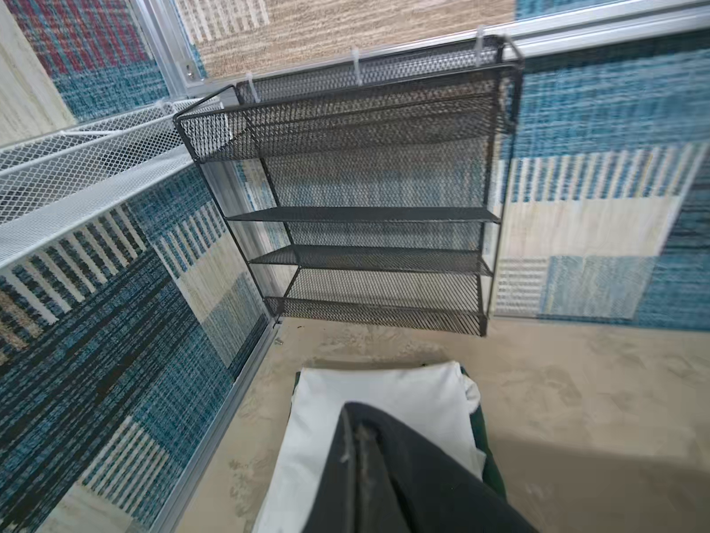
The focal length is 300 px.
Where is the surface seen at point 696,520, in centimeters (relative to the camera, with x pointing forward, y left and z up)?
(29.7, -33.0, -22.8)

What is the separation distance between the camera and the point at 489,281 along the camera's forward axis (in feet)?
1.645

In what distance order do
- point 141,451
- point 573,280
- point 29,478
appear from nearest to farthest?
point 29,478 → point 141,451 → point 573,280

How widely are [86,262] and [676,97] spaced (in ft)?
2.201

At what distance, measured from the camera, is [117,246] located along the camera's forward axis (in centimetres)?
36.4

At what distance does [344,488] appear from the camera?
0.066 meters

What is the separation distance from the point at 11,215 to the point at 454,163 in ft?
1.512

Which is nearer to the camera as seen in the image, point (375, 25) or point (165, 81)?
point (375, 25)

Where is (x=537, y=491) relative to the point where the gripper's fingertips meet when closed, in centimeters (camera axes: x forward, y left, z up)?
(23.8, -20.1, -18.2)

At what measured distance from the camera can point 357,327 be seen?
22.06 inches

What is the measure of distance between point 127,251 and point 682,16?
62.1 centimetres

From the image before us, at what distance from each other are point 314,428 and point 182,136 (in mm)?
356

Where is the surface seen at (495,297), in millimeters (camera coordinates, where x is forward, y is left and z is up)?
(528, -247, -51)

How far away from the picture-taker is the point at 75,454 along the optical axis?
0.328 meters

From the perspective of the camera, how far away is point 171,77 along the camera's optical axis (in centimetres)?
41.3

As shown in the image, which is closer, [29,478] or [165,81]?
[29,478]

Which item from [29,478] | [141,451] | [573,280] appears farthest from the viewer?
[573,280]

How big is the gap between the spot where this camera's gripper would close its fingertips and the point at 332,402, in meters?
0.332

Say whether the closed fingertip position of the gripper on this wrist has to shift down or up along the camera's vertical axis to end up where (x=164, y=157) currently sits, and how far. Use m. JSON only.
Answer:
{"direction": "up", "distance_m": 0.170}

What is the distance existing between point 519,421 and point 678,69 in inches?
15.98

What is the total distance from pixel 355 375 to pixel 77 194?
0.364 meters

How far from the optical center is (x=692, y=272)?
0.420 m

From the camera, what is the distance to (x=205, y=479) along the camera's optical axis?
0.404 m

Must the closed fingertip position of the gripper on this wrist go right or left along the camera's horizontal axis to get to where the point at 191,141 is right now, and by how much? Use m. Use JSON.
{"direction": "left", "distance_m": 0.180}

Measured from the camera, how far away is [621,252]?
42.9 cm

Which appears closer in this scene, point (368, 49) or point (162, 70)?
point (368, 49)

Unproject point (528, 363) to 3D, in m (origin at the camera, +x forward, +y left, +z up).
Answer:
(0.447, -0.257, -0.133)
